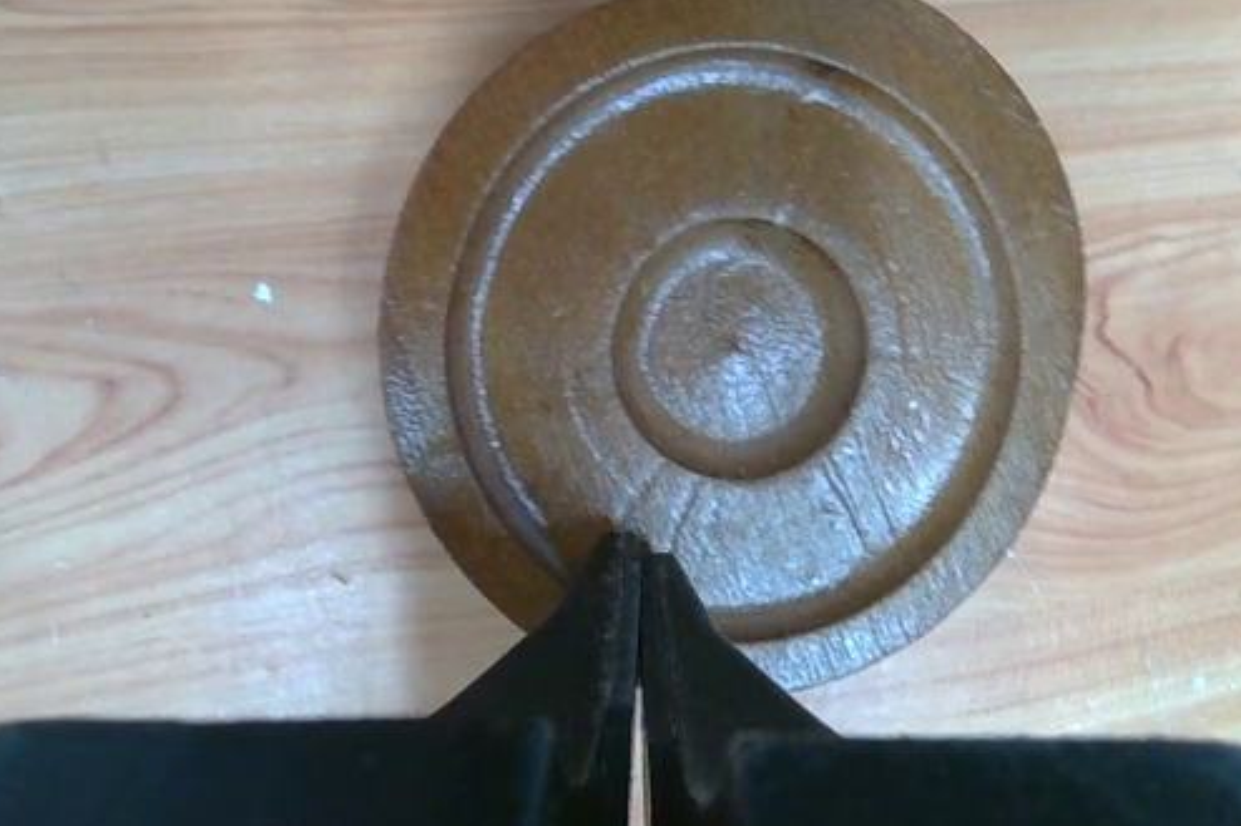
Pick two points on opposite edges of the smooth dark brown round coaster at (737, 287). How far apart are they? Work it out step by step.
Actual size ≈ 11.1 cm
Edges: (398, 233), (1072, 386)
Size in the image = √((1072 - 398)² + (386 - 233)²) = 691 px
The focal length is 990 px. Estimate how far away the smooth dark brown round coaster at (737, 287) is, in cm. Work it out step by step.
Depth = focal length · actual size / size in the image = 990 · 11.1 / 691 = 15.9 cm
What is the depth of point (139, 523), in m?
0.16
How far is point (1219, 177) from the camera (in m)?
0.19
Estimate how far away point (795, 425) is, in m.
0.16
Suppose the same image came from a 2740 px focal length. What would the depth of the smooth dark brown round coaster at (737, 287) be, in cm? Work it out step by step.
Depth = focal length · actual size / size in the image = 2740 · 11.1 / 691 = 44.0 cm
